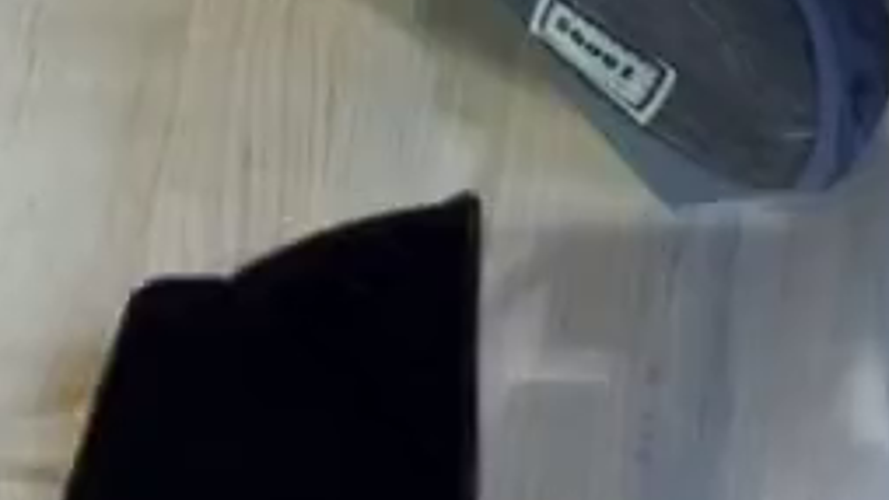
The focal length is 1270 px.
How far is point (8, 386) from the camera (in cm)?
33.3
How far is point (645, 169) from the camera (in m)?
0.323
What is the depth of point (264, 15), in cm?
34.7
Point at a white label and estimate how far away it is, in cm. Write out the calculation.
Position in the image: (628, 78)
Endpoints: (536, 12), (662, 101)
Apparent size = sqrt((662 - 536)^2 + (101 - 12)^2) = 154 px
Physical size ≈ 3.7 cm
Depth = focal length * physical size / apparent size = 1270 * 3.7 / 154 = 30.5 cm
